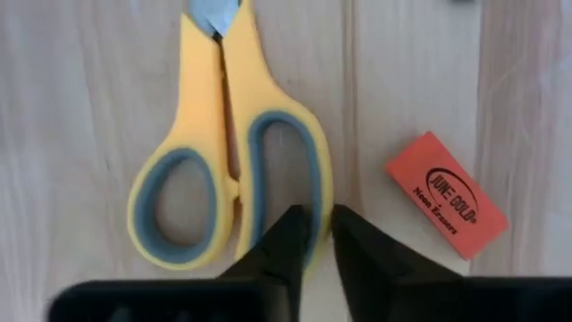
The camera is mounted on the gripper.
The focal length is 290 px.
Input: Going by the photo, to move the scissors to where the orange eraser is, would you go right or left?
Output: right
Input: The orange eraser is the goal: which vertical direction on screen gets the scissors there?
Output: down
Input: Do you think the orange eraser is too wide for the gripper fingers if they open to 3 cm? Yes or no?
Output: no
